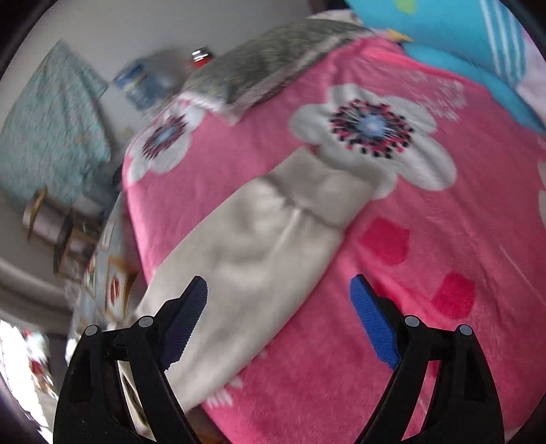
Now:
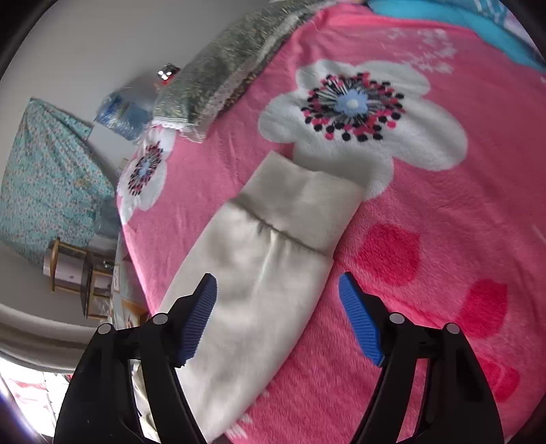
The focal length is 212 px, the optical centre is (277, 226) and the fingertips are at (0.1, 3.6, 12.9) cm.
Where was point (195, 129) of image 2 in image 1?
[229, 112]
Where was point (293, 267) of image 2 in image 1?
[311, 237]
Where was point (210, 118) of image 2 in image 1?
[244, 106]
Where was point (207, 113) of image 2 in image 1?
[243, 101]
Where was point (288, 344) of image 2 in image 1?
[295, 303]
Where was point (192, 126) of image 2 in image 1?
[227, 108]
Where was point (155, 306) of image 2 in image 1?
[153, 264]
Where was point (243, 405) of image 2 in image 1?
[237, 367]
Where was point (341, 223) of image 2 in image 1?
[354, 211]
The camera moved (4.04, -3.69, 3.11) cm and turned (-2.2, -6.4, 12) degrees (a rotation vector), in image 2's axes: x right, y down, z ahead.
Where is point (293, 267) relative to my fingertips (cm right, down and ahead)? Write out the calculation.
In image 1: (311, 237)
Lens distortion: small
Corrected for the turn = (311, 237) rotated by (2.2, 6.4, -12) degrees = (336, 219)
Shift in y = 219 − 267 = -48 px
Pixels from centre = 219 − 226 = -7 px
Depth = (focal length × move down − pixels from centre × move ahead) ÷ shift = (212 × (-3.69) − (-7) × 3.11) ÷ (-48) = (-782.28 − (-21.77)) ÷ (-48) = -760.51 ÷ (-48) = 15.8 cm
Right of the camera = (x − centre x) × depth ÷ focal length = (293 − 277) × 15.8 ÷ 212 = 1.2 cm
Down from the camera = (y − centre y) × depth ÷ focal length = (267 − 226) × 15.8 ÷ 212 = 3.1 cm
From the fingertips = (right, down, depth) − fingertips = (1.2, 3.1, 15.8) − (0.1, 3.6, 12.9) = (1.1, -0.5, 2.9) cm
Would closing now pinch that exact spot? no
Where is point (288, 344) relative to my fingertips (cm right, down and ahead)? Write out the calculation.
In image 1: (295, 303)
Lens distortion: too large to triangulate
Depth by eye ≈ 14.7 cm
Right of the camera ≈ 0.8 cm
Down from the camera ≈ 9.2 cm
From the fingertips = (right, down, depth) − fingertips = (0.8, 9.2, 14.7) − (0.1, 3.6, 12.9) = (0.7, 5.6, 1.8) cm
Would closing now pinch that exact spot? no
